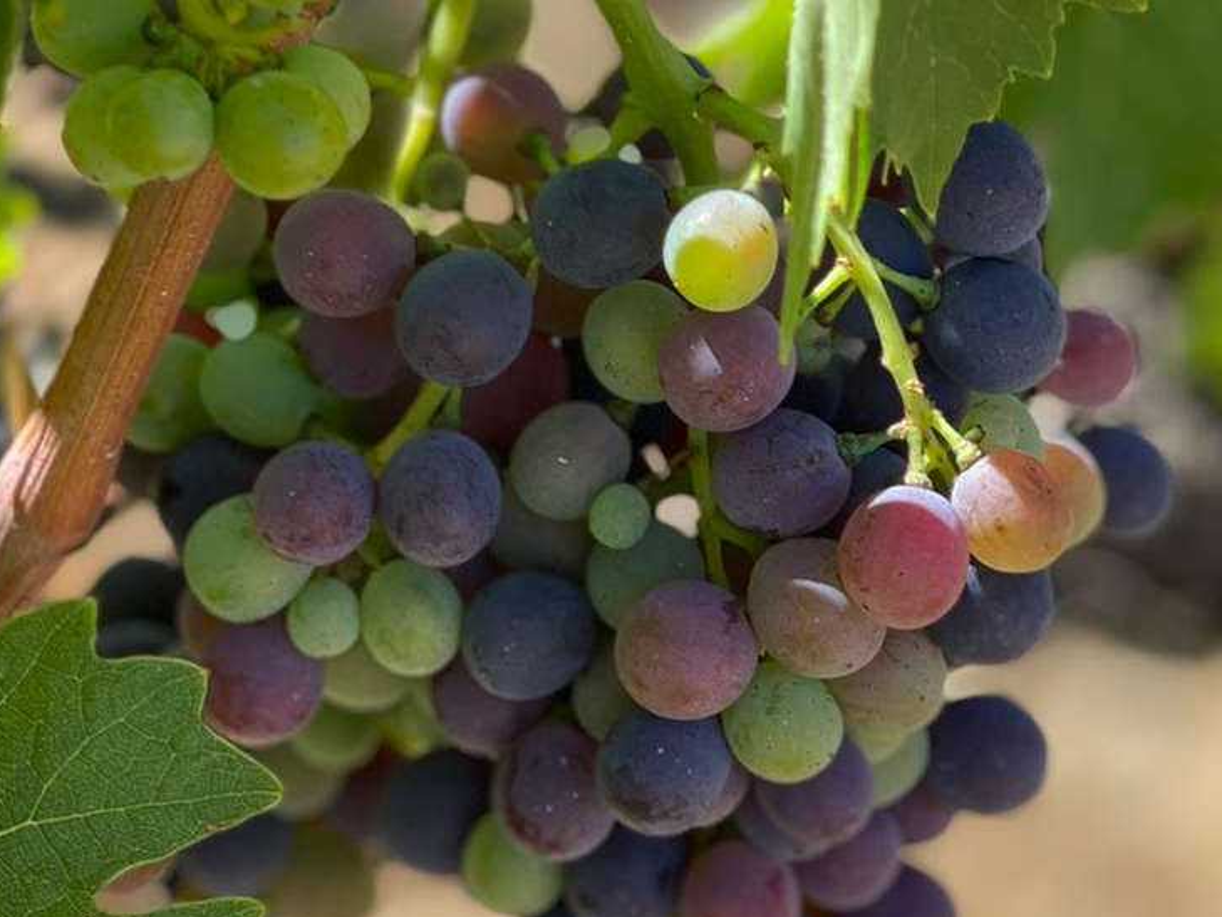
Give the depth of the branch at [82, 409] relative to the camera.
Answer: About 33.3 centimetres.
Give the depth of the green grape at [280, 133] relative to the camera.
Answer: About 31.6 centimetres.
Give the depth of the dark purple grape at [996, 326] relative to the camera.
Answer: About 33.0 centimetres.
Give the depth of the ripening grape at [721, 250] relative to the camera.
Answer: About 31.0 centimetres.
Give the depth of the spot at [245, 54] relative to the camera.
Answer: About 31.8 centimetres.
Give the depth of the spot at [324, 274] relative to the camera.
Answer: About 33.2 centimetres.
